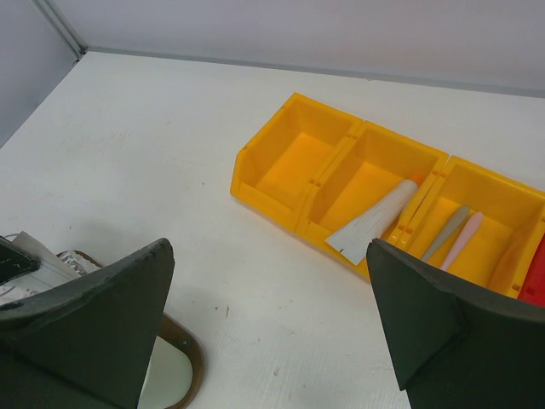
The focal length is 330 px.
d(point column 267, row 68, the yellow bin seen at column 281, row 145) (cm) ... 23.6
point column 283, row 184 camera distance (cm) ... 51.8
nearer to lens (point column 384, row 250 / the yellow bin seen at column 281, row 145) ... point column 384, row 250
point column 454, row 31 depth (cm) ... 51.5
